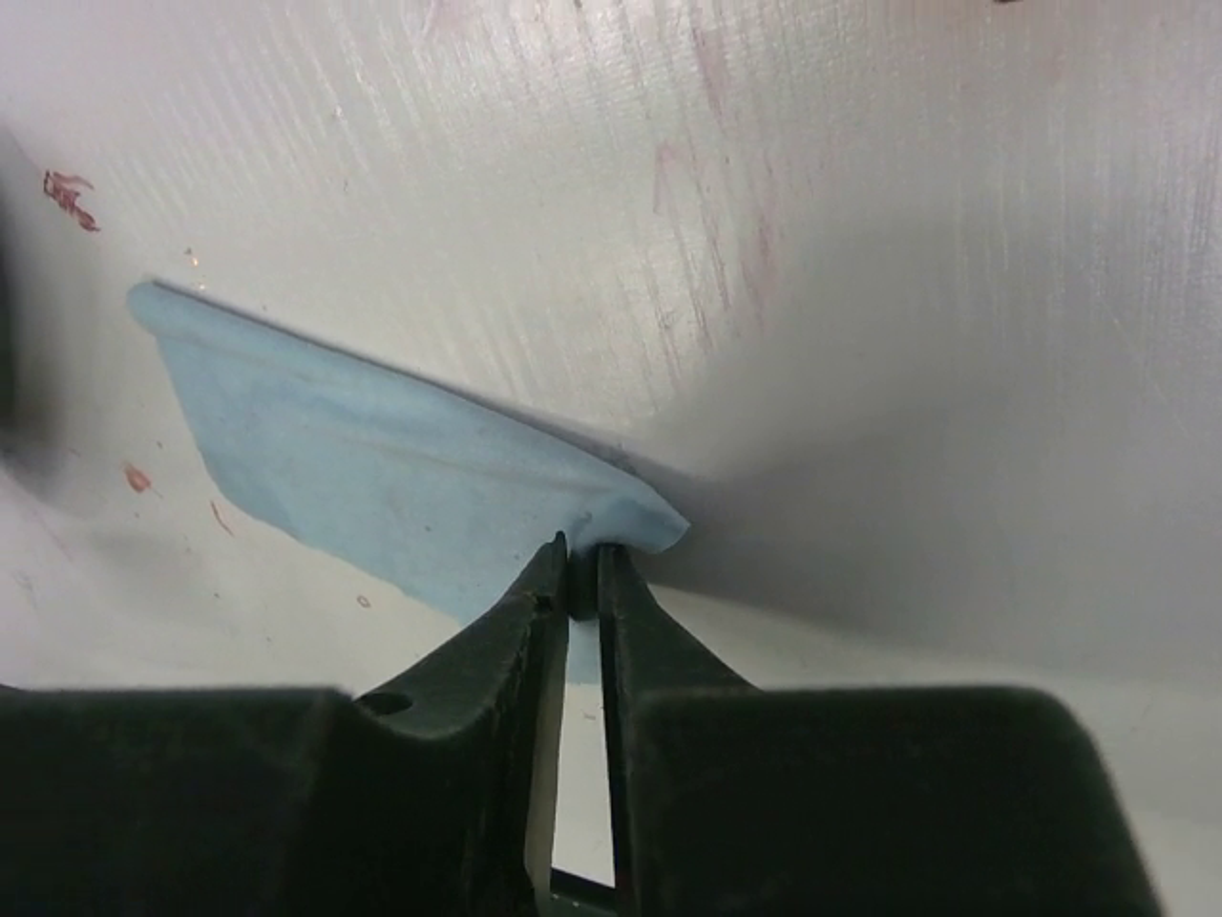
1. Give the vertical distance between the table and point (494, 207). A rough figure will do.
Its height is 0.00 m.
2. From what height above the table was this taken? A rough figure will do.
It's 0.10 m up.
